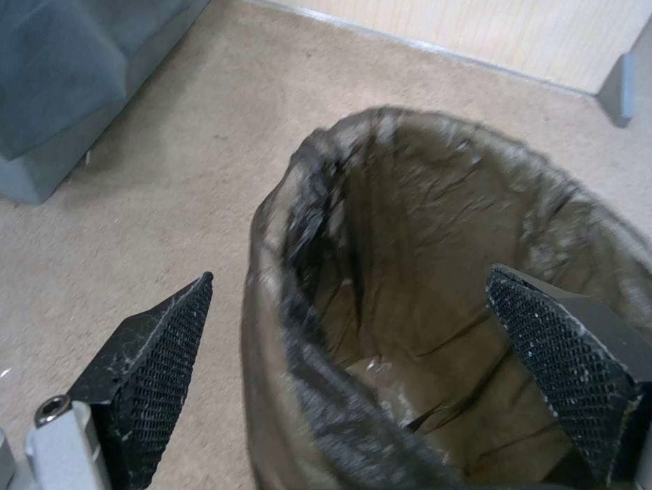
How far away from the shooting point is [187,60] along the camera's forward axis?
0.735 meters

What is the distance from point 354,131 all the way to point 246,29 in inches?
29.86

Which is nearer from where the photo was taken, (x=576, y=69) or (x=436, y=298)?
(x=436, y=298)

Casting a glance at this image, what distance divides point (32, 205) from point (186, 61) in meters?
0.386

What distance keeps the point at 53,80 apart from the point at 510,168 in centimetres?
45.0

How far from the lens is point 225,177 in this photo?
56.3cm

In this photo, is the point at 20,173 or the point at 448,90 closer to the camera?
the point at 20,173

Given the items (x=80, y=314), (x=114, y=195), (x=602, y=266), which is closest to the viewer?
(x=602, y=266)

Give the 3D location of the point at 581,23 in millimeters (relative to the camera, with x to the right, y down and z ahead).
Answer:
(715, -465, 961)

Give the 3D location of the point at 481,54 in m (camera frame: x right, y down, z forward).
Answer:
(0.472, -0.433, 1.045)

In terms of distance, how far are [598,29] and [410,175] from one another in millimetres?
1076

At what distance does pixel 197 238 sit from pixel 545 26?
105.1cm

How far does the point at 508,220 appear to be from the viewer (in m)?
0.268

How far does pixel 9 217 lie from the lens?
17.61 inches

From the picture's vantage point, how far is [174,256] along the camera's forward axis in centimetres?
46.3

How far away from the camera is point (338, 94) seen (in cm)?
77.9

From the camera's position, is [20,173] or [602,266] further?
[20,173]

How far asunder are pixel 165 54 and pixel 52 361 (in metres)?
0.543

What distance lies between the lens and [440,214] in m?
0.282

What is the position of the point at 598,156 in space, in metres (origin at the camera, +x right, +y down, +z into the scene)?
(0.697, -0.170, 0.877)

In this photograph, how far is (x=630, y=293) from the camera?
0.703 ft

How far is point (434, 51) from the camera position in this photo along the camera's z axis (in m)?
1.027

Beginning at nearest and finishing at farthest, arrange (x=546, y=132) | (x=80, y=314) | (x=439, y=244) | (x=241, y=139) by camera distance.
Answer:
(x=439, y=244), (x=80, y=314), (x=241, y=139), (x=546, y=132)
